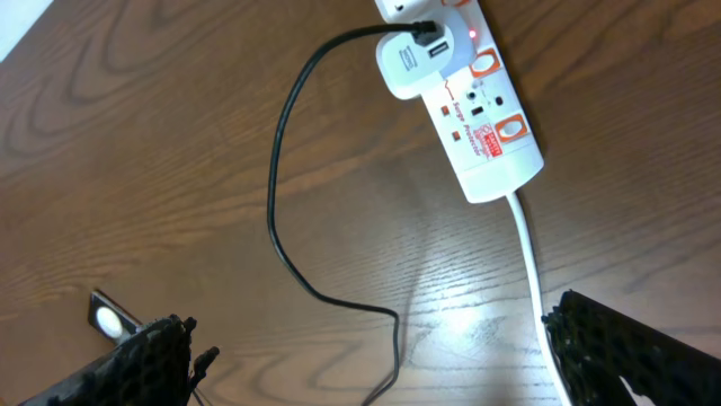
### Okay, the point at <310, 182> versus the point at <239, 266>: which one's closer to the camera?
the point at <310, 182>

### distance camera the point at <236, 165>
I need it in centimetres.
approximately 42 cm

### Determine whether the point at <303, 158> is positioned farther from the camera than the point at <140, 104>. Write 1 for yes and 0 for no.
0

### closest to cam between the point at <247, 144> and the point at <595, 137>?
the point at <595, 137>

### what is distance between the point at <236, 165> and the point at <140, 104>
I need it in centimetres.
approximately 16 cm

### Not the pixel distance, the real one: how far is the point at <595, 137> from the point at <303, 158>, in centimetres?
approximately 26 cm

